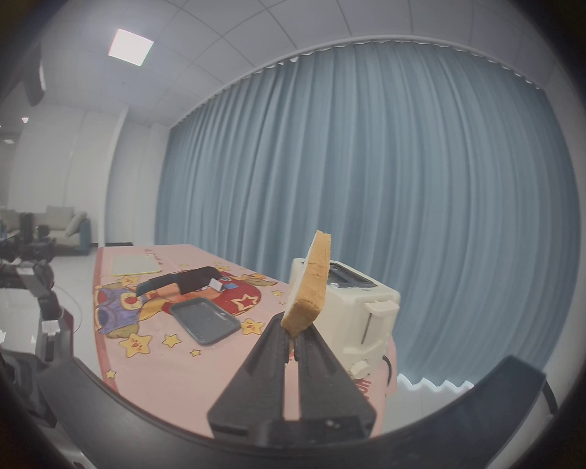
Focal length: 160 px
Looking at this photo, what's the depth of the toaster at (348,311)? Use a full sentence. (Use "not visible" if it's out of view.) In this image, the depth of the toaster at (348,311) is roughly 6.9 inches.
